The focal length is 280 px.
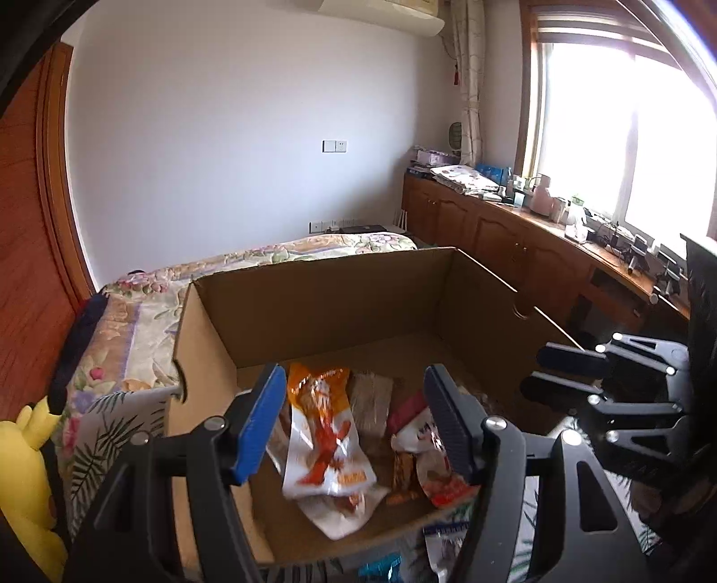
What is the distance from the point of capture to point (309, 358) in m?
0.320

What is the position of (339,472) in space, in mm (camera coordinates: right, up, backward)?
(-13, -133, -181)

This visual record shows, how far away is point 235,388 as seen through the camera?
0.257 metres

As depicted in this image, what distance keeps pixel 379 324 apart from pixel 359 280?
73 mm

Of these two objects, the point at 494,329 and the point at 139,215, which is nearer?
the point at 494,329

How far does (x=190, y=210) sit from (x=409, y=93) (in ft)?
5.802

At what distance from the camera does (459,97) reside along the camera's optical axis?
1.731m

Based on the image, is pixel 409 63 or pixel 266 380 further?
pixel 409 63

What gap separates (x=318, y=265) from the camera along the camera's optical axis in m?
0.267

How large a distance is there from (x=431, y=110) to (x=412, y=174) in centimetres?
59.8

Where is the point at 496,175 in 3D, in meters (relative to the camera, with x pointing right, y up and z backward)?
(0.926, 0.811, -1.520)

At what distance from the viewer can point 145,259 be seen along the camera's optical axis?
4.914ft

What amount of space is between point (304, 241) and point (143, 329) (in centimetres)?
78.4

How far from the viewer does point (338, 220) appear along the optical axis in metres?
2.010

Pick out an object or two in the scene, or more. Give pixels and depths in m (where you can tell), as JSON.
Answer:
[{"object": "yellow plush toy", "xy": [27, 449]}, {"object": "open cardboard box", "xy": [314, 278], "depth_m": 0.272}, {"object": "floral bedspread", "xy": [135, 323], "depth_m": 0.653}, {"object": "orange-and-white chicken-feet bag", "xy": [323, 431], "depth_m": 0.214}]

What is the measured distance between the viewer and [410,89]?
1.601 meters

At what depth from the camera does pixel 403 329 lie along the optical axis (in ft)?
1.183

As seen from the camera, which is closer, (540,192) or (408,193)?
(540,192)
